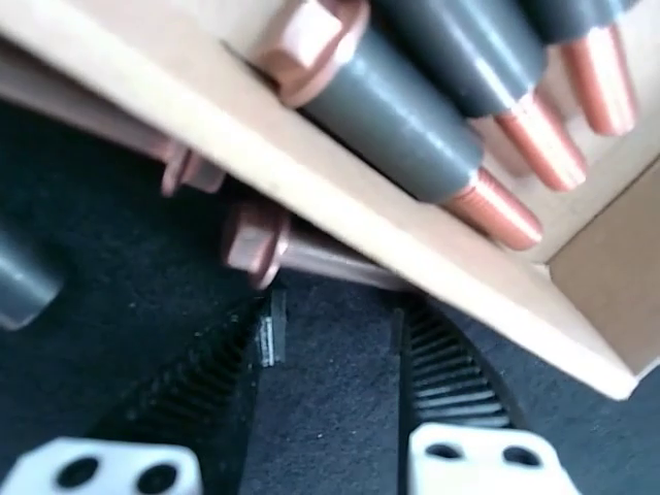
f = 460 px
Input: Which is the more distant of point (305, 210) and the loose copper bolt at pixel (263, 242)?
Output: the loose copper bolt at pixel (263, 242)
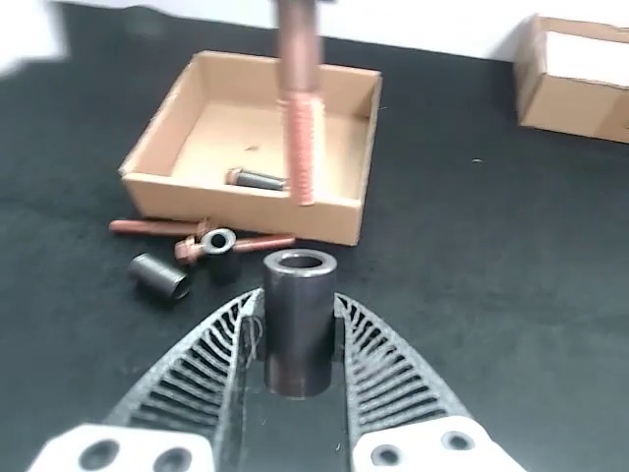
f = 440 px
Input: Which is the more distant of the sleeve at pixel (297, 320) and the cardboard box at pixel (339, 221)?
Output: the cardboard box
